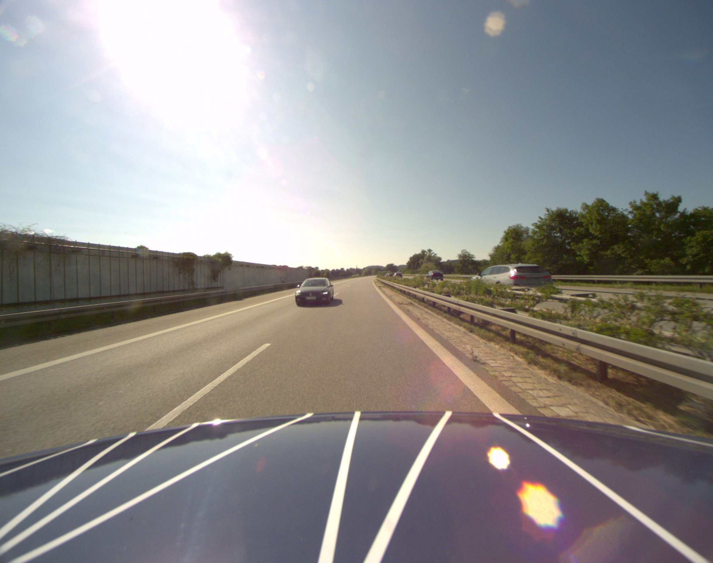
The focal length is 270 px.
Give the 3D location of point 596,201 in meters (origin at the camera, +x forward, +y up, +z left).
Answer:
(40.38, 12.10, -36.24)

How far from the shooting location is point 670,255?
33396 mm

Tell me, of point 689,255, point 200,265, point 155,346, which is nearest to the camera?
point 155,346

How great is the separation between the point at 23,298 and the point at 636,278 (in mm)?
18497

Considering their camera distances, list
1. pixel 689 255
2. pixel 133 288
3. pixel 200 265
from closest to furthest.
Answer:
1. pixel 133 288
2. pixel 200 265
3. pixel 689 255

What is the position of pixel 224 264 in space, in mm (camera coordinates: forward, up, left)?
(20905, 1358, 10213)

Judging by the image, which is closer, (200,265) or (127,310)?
(127,310)

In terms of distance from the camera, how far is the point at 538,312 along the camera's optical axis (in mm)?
8095

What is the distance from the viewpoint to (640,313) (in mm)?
3717

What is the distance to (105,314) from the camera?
938 centimetres

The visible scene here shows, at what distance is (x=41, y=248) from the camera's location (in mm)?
8988

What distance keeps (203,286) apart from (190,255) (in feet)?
8.03

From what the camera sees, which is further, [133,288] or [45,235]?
[133,288]

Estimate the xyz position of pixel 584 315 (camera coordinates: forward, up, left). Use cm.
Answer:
(747, -94, -634)

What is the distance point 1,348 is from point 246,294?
16.0 m

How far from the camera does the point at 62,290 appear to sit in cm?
989

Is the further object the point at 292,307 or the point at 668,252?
the point at 668,252

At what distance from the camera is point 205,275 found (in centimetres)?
1902

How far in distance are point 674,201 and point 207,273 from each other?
51.9 metres

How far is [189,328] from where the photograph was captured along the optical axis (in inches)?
369

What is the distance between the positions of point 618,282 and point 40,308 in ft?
59.1

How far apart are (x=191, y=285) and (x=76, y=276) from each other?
7.09 metres

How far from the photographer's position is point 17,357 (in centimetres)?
604
